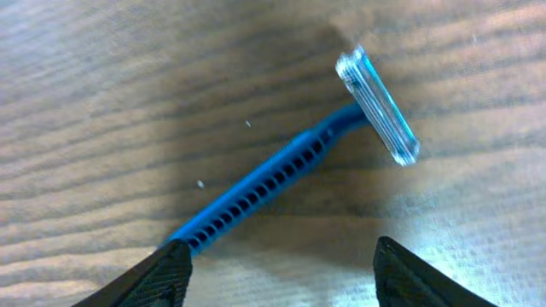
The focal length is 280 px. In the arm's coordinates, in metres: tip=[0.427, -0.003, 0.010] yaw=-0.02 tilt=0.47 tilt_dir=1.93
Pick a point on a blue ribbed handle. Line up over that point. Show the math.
Blue ribbed handle: pixel (293, 162)
Spot straight below the gripper: (281, 235)
Offset right in the picture ~ 0.004 m
Offset up in the picture ~ 0.030 m
Picture right, in the arm's axes = (cos(yaw), sin(yaw)) = (cos(-0.02), sin(-0.02)) = (1.000, -0.020)
Picture up, in the arm's axes = (-sin(yaw), cos(yaw)) = (0.020, 1.000)
Move = offset right * picture right + offset up * picture up = 0.004 * (1.000, -0.020) + 0.030 * (0.020, 1.000) = (0.005, 0.030) m
New position = tip + move = (0.427, -0.003) + (0.005, 0.030) = (0.432, 0.027) m
Length of the move = sqrt(0.005**2 + 0.030**2) = 0.030 m
Already lined up (within 0.02 m)? 0.030 >= 0.02, so no
